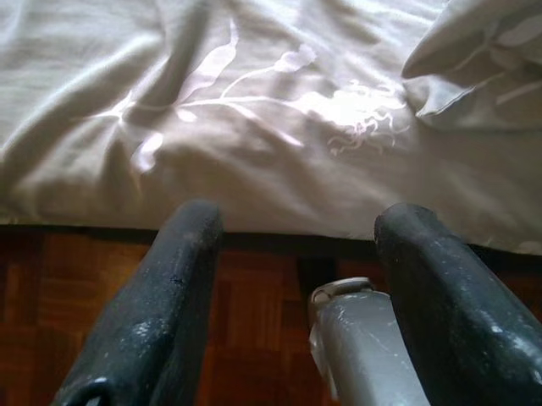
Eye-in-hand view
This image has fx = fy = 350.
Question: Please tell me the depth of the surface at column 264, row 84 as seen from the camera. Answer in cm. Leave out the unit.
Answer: 24.5

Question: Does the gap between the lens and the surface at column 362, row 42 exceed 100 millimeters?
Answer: yes

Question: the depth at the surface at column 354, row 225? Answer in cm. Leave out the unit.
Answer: 27.0

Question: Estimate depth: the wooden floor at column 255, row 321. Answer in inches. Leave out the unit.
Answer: 27.9

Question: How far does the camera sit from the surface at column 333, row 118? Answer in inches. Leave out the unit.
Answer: 9.4

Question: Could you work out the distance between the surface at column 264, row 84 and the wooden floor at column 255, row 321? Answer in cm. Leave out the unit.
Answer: 57.1

